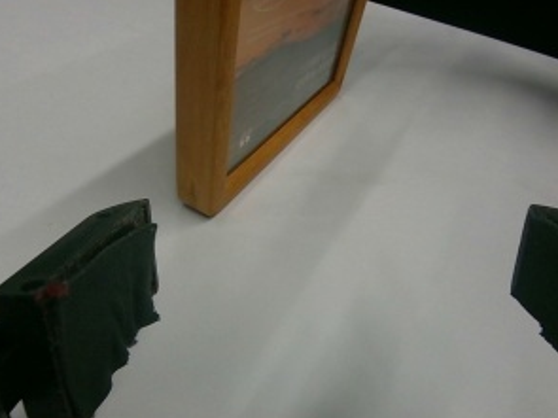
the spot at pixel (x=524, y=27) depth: 482 millimeters.
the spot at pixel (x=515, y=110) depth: 338 millimeters.
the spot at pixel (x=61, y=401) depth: 66 millimeters.
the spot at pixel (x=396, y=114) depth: 304 millimeters.
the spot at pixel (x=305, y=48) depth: 229 millimeters.
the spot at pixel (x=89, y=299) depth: 70 millimeters.
